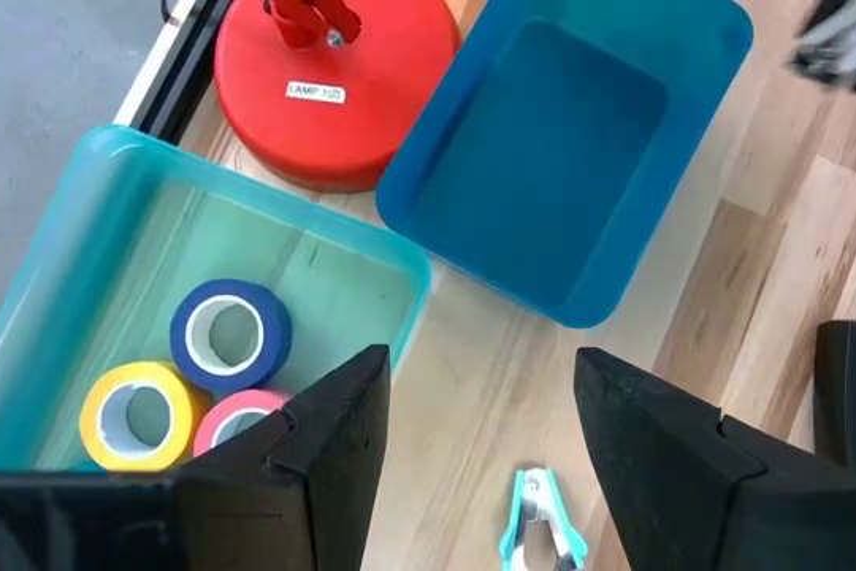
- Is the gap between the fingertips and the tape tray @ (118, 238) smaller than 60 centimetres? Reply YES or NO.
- YES
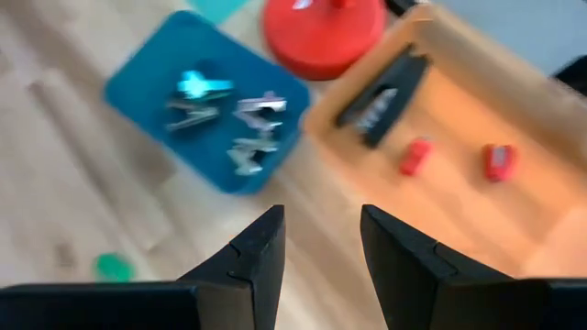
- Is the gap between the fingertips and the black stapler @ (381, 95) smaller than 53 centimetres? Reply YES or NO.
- YES
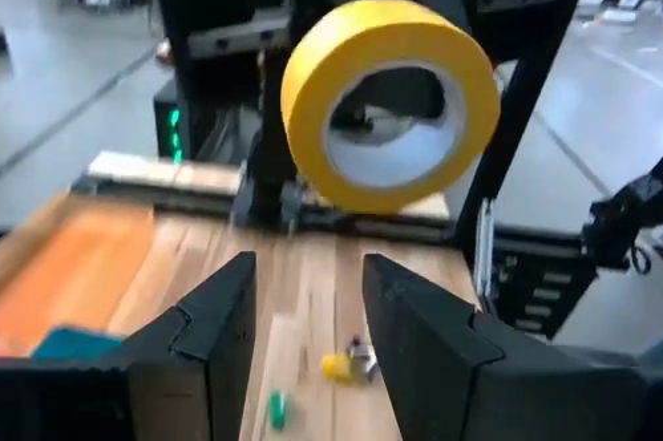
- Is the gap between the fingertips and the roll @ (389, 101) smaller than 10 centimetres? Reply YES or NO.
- YES
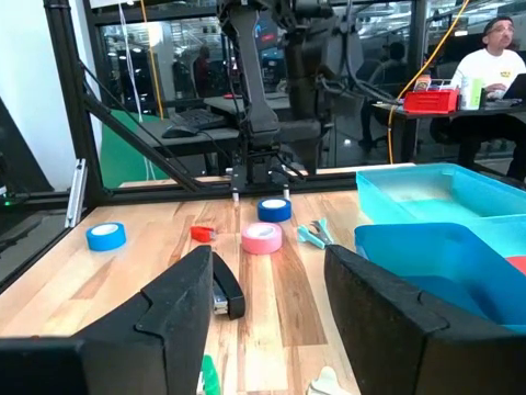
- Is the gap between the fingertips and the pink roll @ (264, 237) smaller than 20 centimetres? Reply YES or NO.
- NO
